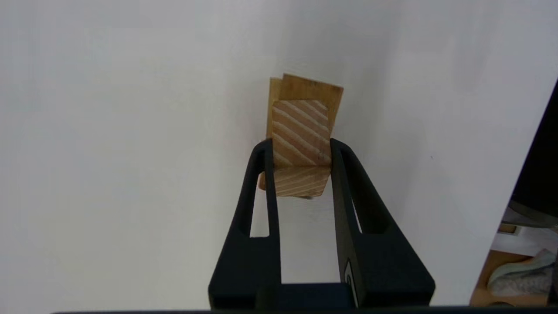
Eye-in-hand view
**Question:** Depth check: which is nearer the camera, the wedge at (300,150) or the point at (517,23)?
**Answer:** The wedge at (300,150).

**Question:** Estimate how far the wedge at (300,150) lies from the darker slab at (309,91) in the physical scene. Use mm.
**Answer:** 29 mm.

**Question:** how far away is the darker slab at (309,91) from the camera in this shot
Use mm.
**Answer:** 127 mm.

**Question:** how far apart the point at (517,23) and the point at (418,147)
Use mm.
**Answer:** 89 mm.

